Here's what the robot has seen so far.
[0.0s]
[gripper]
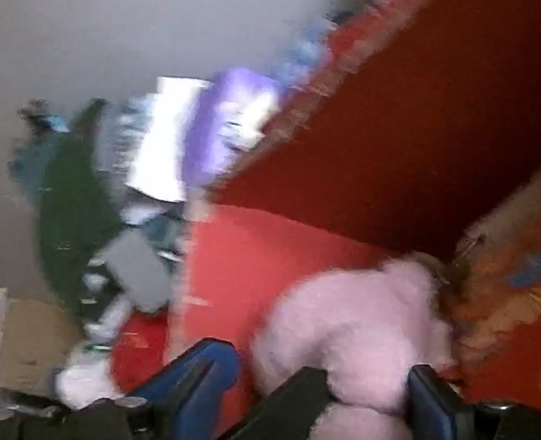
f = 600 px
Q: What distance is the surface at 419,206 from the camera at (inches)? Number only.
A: 9.6
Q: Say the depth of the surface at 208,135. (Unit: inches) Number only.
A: 23.2
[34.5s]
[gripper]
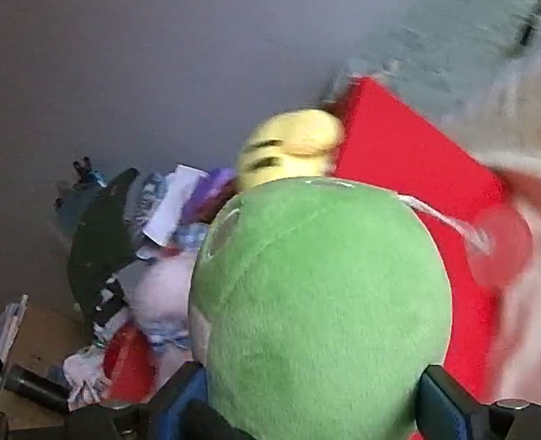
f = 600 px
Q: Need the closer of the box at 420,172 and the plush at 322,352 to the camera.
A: plush
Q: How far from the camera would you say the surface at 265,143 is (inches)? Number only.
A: 12.4
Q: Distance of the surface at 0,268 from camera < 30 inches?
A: No.
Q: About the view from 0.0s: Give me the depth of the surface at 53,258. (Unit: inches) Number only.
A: 28.6
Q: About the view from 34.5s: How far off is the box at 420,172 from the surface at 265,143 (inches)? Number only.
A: 3.5
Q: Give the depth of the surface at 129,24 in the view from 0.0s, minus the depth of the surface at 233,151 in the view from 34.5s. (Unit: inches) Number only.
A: -13.5
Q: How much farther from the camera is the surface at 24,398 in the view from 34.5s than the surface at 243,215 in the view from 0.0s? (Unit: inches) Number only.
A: 33.7
